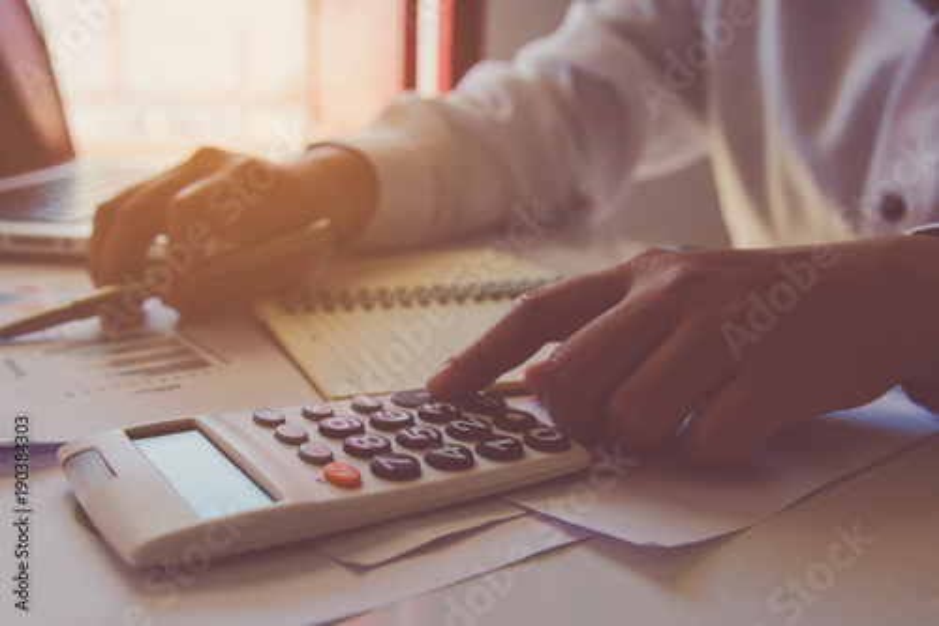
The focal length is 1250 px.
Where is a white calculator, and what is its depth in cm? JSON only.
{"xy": [303, 469], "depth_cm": 43.0}
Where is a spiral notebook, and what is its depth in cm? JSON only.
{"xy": [397, 316], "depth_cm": 58.8}
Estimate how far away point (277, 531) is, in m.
0.41
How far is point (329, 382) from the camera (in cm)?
51.6
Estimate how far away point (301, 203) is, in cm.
64.7
